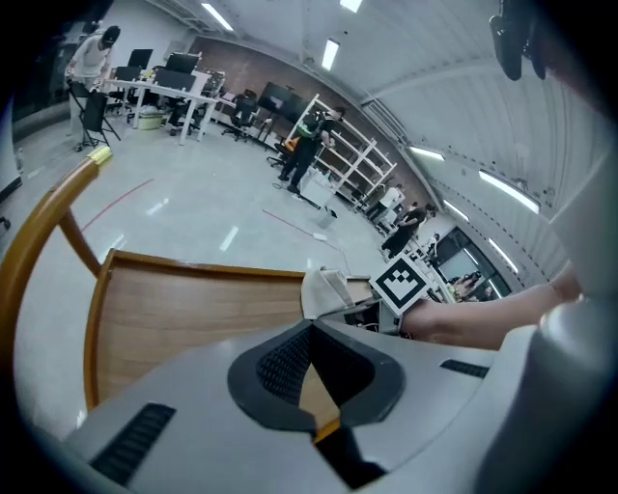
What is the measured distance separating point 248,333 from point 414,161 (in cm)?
578.4

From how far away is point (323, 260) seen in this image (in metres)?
1.667

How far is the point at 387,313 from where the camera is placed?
183 millimetres

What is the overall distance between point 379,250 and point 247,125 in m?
4.360

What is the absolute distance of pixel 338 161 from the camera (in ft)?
12.782

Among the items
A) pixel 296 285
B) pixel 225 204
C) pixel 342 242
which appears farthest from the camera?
pixel 342 242

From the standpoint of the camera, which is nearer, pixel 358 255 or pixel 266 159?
pixel 358 255

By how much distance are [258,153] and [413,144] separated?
4221mm

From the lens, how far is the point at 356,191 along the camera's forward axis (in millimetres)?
3972

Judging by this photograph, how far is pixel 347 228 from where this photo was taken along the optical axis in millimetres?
2895

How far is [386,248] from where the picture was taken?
356.7cm

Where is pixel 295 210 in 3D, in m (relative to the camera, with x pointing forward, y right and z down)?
(2.050, -0.176, -0.558)

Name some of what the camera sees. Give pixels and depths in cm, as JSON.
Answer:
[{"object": "cloth", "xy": [323, 288], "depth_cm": 27.8}]

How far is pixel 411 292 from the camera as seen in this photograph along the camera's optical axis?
168mm

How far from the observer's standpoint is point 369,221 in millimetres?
4755

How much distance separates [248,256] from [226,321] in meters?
0.987

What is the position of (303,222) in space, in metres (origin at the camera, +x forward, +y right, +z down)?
(1.964, -0.061, -0.371)

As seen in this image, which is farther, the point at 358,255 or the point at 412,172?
the point at 412,172
